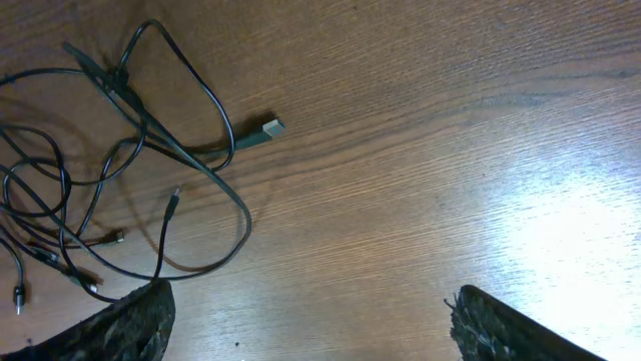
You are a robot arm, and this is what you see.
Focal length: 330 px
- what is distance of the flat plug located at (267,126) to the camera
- About 24.6 cm from the camera.
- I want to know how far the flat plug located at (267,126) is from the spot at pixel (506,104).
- Looks like 16.6 cm.
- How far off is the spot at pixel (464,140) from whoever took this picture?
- Its depth is about 22.7 cm.
